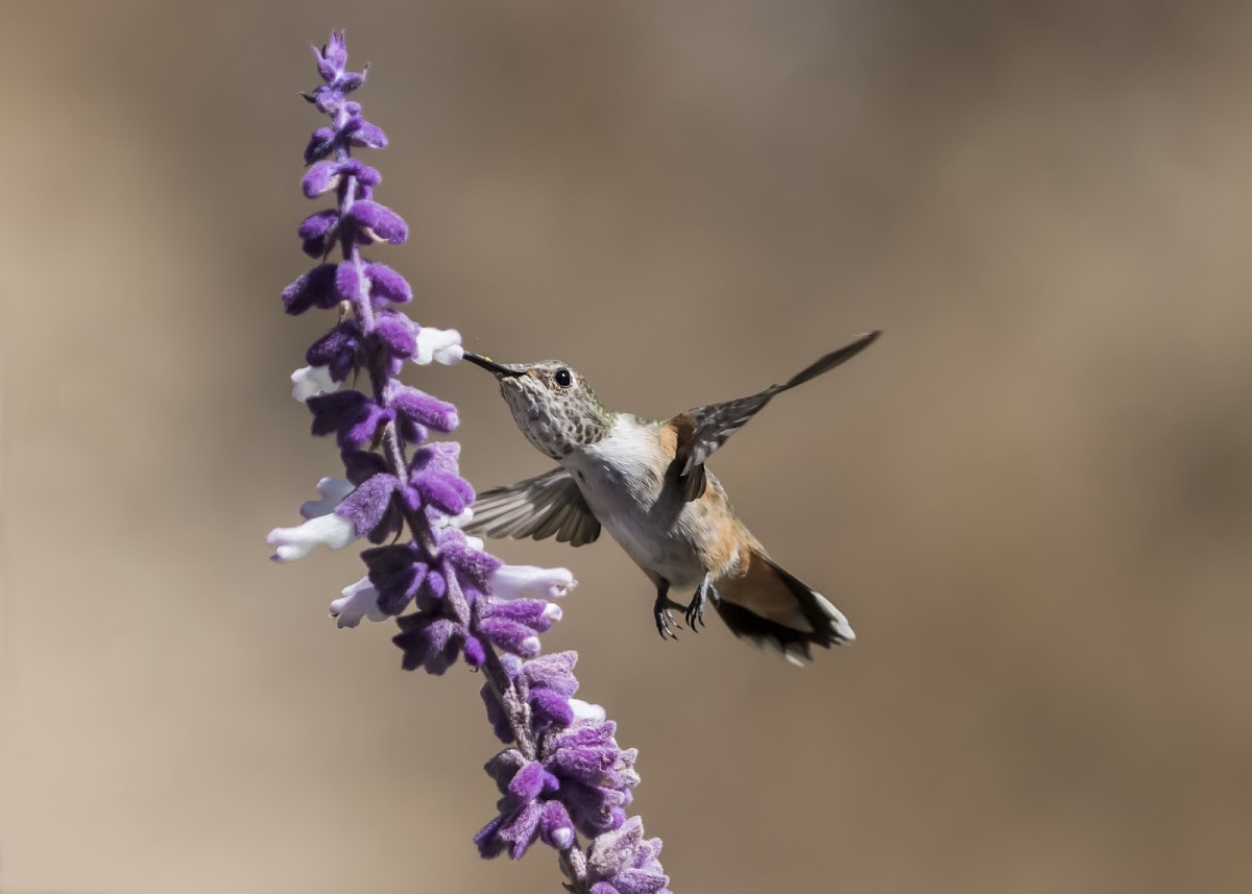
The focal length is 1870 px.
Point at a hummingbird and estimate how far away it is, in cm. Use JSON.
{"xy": [656, 504], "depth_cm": 34.6}
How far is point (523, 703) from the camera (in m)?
0.251
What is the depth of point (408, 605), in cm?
24.7
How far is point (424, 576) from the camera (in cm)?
24.5
